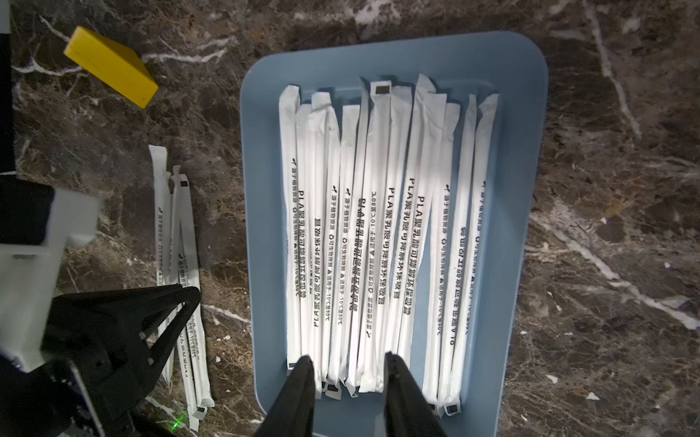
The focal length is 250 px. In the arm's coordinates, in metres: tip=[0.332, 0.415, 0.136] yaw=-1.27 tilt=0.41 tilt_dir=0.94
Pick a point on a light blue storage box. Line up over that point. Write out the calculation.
Light blue storage box: pixel (416, 56)
Where the gripper would land: (381, 272)
Offset right in the image ≈ 0.020 m
Offset up in the image ≈ 0.139 m
Image right, in the arm's axes = (cos(yaw), sin(yaw)) = (cos(-1.27), sin(-1.27)) = (0.296, -0.955)
Image up, in the arm's axes = (-sin(yaw), cos(yaw)) = (0.955, 0.296)
Move = offset right · image right + offset up · image up = 0.020 · (0.296, -0.955) + 0.139 · (0.955, 0.296) = (0.139, 0.022) m
New position = tip + move = (0.332, 0.415) + (0.139, 0.022) = (0.471, 0.437) m
Length of the move = √(0.139² + 0.022²) = 0.141 m
Lined up to begin with (within 0.02 m)? 0.141 ≥ 0.02, so no
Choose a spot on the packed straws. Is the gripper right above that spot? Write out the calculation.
Packed straws: pixel (378, 227)
Where the gripper would land: (381, 272)
Offset right in the image ≈ -0.003 m
Offset up in the image ≈ 0.035 m
Image right, in the arm's axes = (cos(yaw), sin(yaw)) = (cos(-1.27), sin(-1.27)) = (0.296, -0.955)
Image up, in the arm's axes = (-sin(yaw), cos(yaw)) = (0.955, 0.296)
Move = offset right · image right + offset up · image up = -0.003 · (0.296, -0.955) + 0.035 · (0.955, 0.296) = (0.033, 0.013) m
New position = tip + move = (0.332, 0.415) + (0.033, 0.013) = (0.365, 0.428) m
Length of the move = √(0.033² + 0.013²) = 0.035 m
Lined up (within 0.02 m)? 0.035 ≥ 0.02, so no
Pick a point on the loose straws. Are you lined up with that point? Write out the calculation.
Loose straws: pixel (178, 245)
Where the gripper would land: (381, 272)
Offset right in the image ≈ -0.210 m
Offset up in the image ≈ 0.006 m
Image right, in the arm's axes = (cos(yaw), sin(yaw)) = (cos(-1.27), sin(-1.27)) = (0.296, -0.955)
Image up, in the arm's axes = (-sin(yaw), cos(yaw)) = (0.955, 0.296)
Move = offset right · image right + offset up · image up = -0.210 · (0.296, -0.955) + 0.006 · (0.955, 0.296) = (-0.056, 0.202) m
New position = tip + move = (0.332, 0.415) + (-0.056, 0.202) = (0.276, 0.617) m
Length of the move = √((-0.056)² + 0.202²) = 0.210 m
Lined up (within 0.02 m)? 0.210 ≥ 0.02, so no
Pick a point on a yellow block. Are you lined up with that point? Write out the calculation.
Yellow block: pixel (109, 66)
Where the gripper would land: (381, 272)
Offset right in the image ≈ -0.237 m
Offset up in the image ≈ 0.158 m
Image right, in the arm's axes = (cos(yaw), sin(yaw)) = (cos(-1.27), sin(-1.27)) = (0.296, -0.955)
Image up, in the arm's axes = (-sin(yaw), cos(yaw)) = (0.955, 0.296)
Move = offset right · image right + offset up · image up = -0.237 · (0.296, -0.955) + 0.158 · (0.955, 0.296) = (0.081, 0.273) m
New position = tip + move = (0.332, 0.415) + (0.081, 0.273) = (0.413, 0.688) m
Length of the move = √(0.081² + 0.273²) = 0.285 m
Lined up (within 0.02 m)? 0.285 ≥ 0.02, so no
